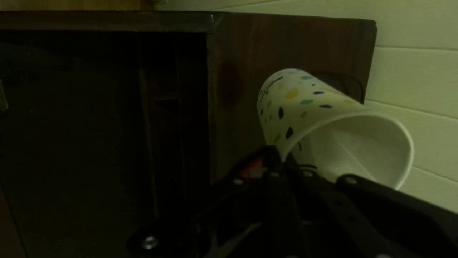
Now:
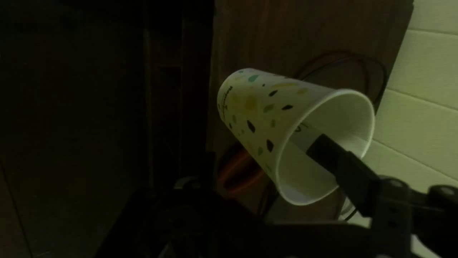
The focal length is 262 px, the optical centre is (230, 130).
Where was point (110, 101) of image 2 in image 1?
[112, 138]
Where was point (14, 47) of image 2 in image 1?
[20, 98]
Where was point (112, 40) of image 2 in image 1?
[111, 82]
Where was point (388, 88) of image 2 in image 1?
[366, 99]
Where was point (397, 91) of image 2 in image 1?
[373, 100]
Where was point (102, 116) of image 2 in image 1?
[105, 153]
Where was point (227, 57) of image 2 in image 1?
[222, 89]
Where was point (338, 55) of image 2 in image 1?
[318, 76]
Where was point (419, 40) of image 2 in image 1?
[387, 56]
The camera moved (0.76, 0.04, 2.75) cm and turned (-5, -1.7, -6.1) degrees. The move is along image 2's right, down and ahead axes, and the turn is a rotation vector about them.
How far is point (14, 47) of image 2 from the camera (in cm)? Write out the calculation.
In image 1: (20, 98)
Lens distortion: small
Corrected for the turn = (20, 98) rotated by (5, 1.7, 6.1) degrees = (35, 54)
Disparity in x = 35 - 14 = 21 px
Pixels from centre = 35 - 230 = -195 px
Depth = (focal length · move right - pixels from centre · move ahead) / disparity = (262 · 0.76 - (-195) · 2.75) / 21 = (199.12 - (-536.25)) / 21 = 735.37 / 21 = 35.0 cm
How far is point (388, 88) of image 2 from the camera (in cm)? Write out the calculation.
In image 1: (366, 99)
Lens distortion: small
Corrected for the turn = (366, 99) rotated by (5, 1.7, 6.1) degrees = (382, 90)
Disparity in x = 382 - 388 = -6 px, too small to triangulate
Depth ≈ 38.9 cm
